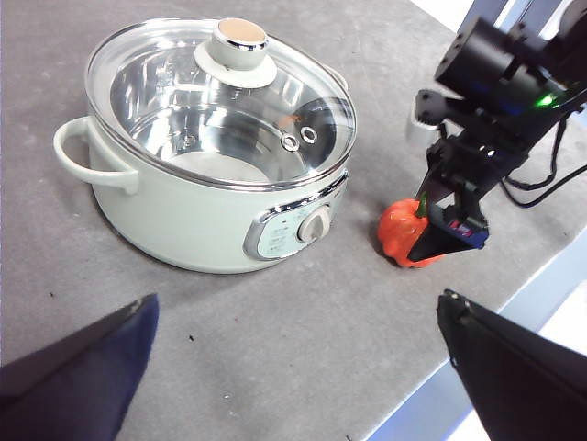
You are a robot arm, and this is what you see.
For the lid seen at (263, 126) to switch to the other side of the gripper, must it move right or left in the camera's view?
Options: left | right

right

Would the lid have a smaller row number than the knob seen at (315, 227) in an image array where row 0 is the top?
Options: yes | no

yes

